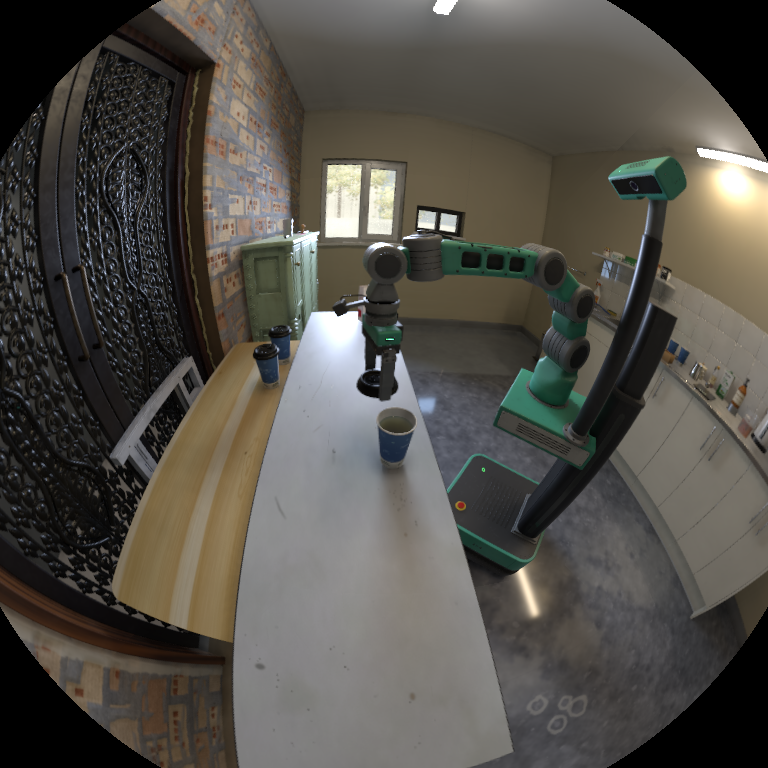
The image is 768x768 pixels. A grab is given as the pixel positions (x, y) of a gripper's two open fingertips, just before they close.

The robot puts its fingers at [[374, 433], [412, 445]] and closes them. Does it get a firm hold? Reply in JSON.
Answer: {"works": true}

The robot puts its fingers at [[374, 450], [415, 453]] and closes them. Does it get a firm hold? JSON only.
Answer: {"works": false, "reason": "misses"}

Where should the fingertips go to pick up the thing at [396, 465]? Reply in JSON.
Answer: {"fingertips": [[375, 439], [414, 441]]}

